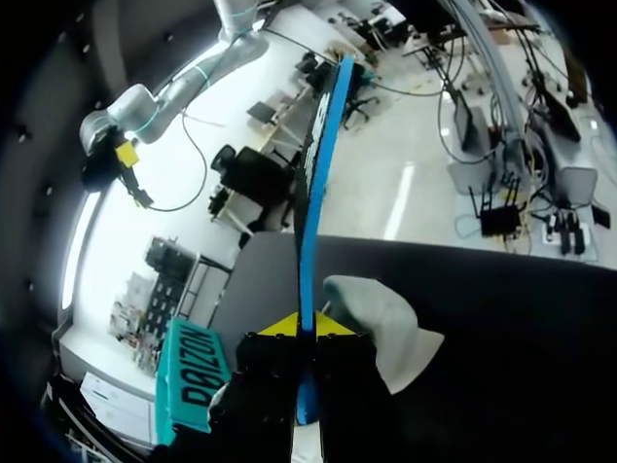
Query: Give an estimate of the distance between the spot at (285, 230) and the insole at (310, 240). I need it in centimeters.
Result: Best guess: 229.1 centimeters.
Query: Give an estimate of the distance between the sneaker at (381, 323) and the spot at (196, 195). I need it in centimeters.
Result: Best guess: 291.0 centimeters.
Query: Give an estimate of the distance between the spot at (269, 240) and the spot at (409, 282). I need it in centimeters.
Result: Best guess: 44.5 centimeters.
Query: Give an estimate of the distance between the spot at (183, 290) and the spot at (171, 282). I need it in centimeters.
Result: Best guess: 18.0 centimeters.
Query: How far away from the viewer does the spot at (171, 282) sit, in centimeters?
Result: Roughly 206.9 centimeters.
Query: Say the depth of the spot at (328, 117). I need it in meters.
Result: Somewhere near 0.075 meters.
